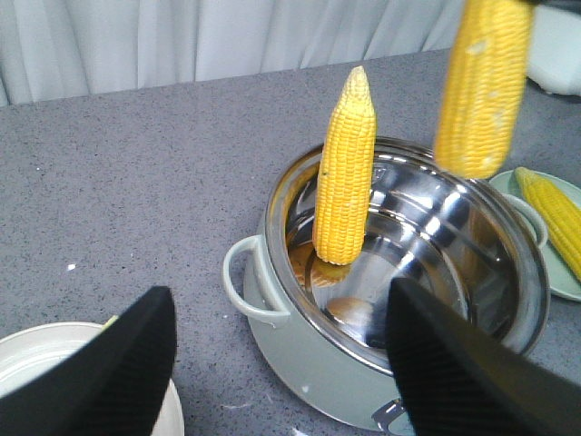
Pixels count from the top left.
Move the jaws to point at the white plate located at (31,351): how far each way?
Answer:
Left by 7.9 inches / down by 7.1 inches
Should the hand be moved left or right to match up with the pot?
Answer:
Right
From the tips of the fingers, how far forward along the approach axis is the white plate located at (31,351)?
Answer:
About 7.8 inches
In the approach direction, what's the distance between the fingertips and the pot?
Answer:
About 12.1 inches
